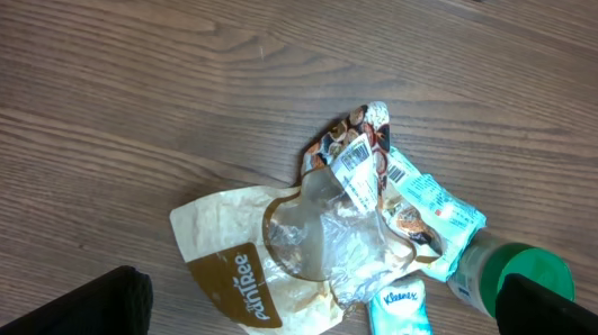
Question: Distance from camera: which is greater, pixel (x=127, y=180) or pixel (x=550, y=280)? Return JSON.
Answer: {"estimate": "pixel (x=127, y=180)"}

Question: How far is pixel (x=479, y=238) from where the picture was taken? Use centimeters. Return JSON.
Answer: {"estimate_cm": 31.4}

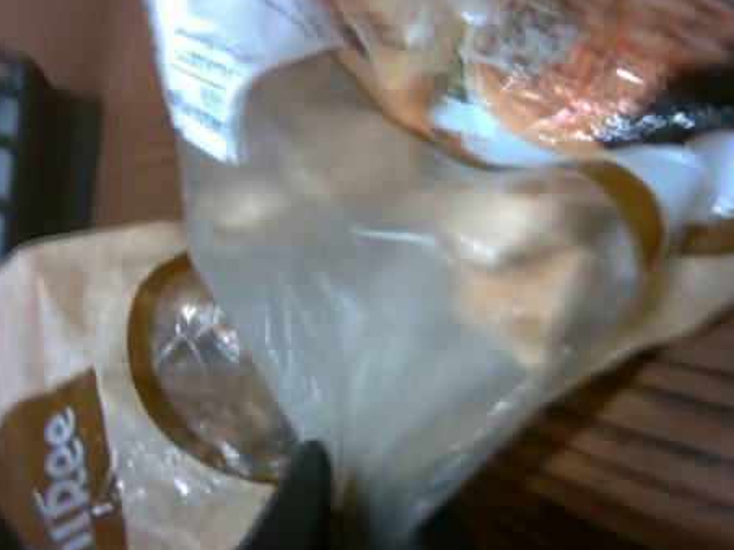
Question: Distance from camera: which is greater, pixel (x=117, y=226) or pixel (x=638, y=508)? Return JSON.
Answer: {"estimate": "pixel (x=117, y=226)"}

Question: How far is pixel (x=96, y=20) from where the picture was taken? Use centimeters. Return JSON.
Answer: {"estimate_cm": 38.3}

